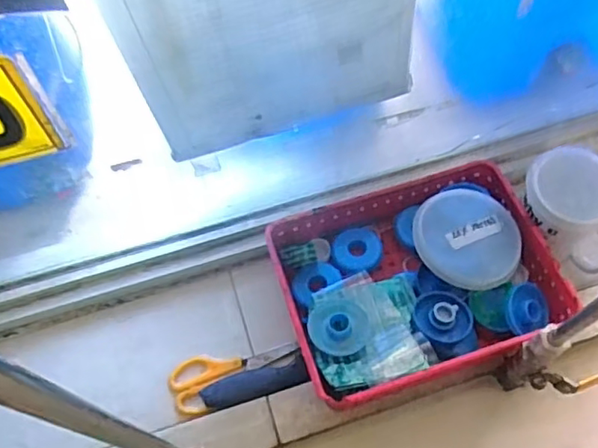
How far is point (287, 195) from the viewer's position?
652 mm

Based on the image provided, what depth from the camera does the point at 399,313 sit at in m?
0.578

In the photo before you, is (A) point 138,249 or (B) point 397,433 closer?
(B) point 397,433

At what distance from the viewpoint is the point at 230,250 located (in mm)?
650

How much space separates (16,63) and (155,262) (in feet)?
0.932

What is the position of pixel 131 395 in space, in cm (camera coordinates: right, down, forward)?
(-16.5, 16.9, 59.0)

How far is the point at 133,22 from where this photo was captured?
372 mm

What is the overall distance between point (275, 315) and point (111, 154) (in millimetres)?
281

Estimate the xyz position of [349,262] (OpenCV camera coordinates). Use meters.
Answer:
(0.054, 0.041, 0.628)

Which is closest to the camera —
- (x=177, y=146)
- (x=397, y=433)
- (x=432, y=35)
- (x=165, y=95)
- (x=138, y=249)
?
(x=165, y=95)

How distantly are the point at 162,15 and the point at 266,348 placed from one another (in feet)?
1.169

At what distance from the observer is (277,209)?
2.103 ft

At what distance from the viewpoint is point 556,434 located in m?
0.550

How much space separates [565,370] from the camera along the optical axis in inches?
22.95

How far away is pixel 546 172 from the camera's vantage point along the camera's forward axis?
571 millimetres

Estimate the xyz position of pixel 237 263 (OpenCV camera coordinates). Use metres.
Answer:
(-0.067, 0.044, 0.656)

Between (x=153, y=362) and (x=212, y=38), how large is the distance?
351 millimetres

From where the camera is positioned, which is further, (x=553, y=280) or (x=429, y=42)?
(x=429, y=42)

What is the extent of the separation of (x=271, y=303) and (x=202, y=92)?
0.270 m

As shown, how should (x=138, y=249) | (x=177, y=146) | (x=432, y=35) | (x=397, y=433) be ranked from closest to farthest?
1. (x=177, y=146)
2. (x=397, y=433)
3. (x=138, y=249)
4. (x=432, y=35)

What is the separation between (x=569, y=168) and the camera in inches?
22.55

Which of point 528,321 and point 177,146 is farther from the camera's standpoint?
point 528,321

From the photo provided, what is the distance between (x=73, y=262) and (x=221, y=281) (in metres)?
0.155
